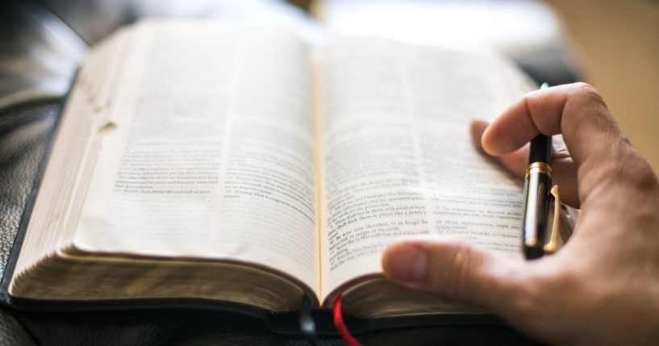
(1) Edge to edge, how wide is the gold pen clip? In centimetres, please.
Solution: 0.4
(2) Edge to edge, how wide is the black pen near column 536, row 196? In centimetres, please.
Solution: 1.4
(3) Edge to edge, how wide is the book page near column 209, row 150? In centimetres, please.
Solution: 12.6
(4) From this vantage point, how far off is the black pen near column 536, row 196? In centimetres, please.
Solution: 36.9
